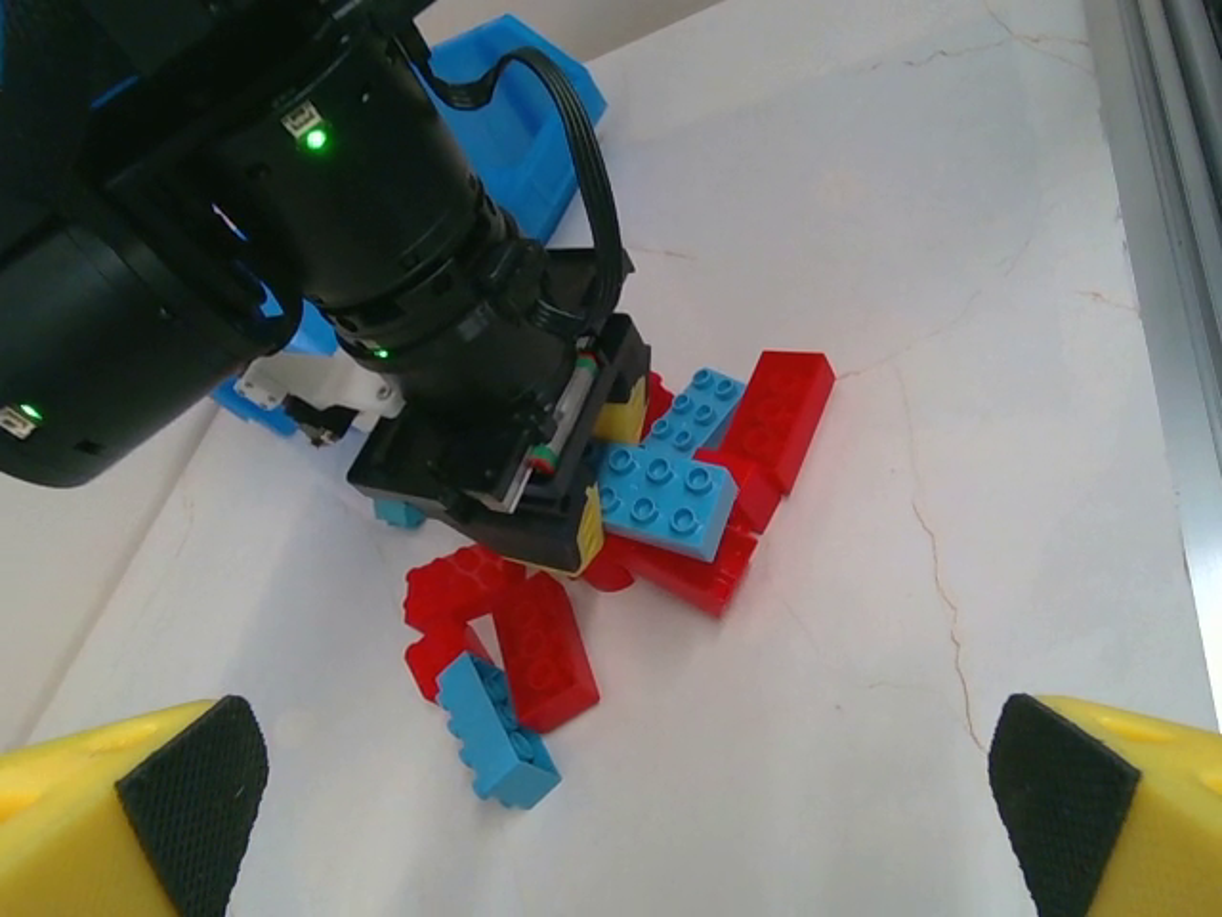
How much is the width of the red lego @ (554, 688)?
0.036 m, roughly.
I'd like the real length of the red lego @ (554, 688), please.
Estimated 0.066 m.
depth of the small teal brick @ (669, 501)
The small teal brick @ (669, 501) sits about 0.274 m away.
What distance is the red lego @ (554, 688) from the camera at?
Around 0.312 m.
